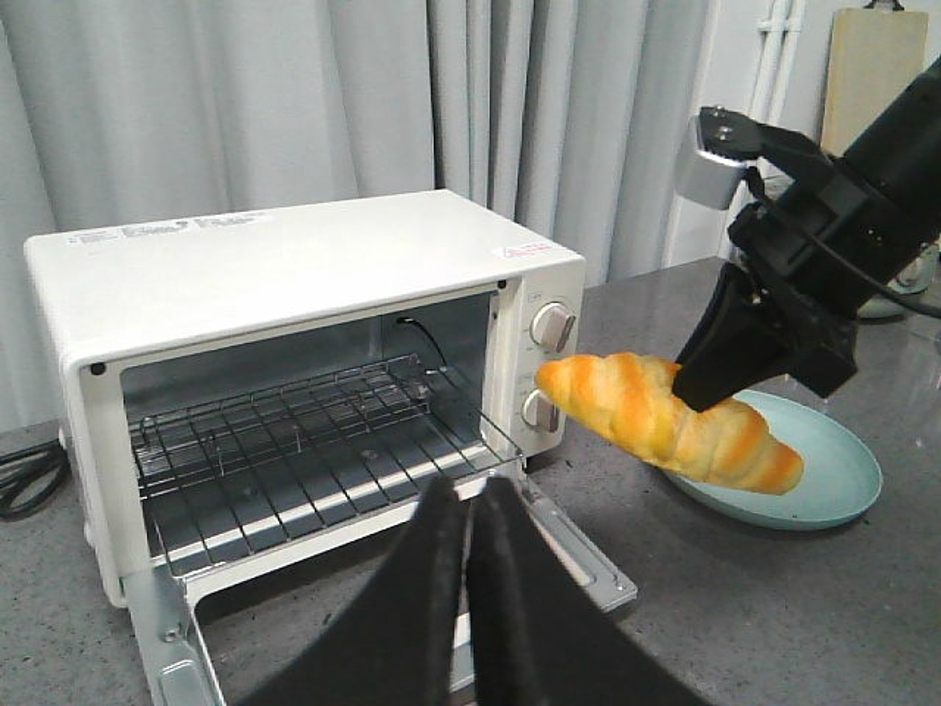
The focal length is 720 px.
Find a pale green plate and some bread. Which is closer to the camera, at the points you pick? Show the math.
Pale green plate: at (841, 484), depth ≈ 64.0 cm
Bread: at (619, 396), depth ≈ 39.5 cm
Comparison: 39.5 < 64.0
Closer: bread
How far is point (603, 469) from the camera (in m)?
0.645
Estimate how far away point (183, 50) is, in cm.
63.1
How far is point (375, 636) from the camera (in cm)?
7.0
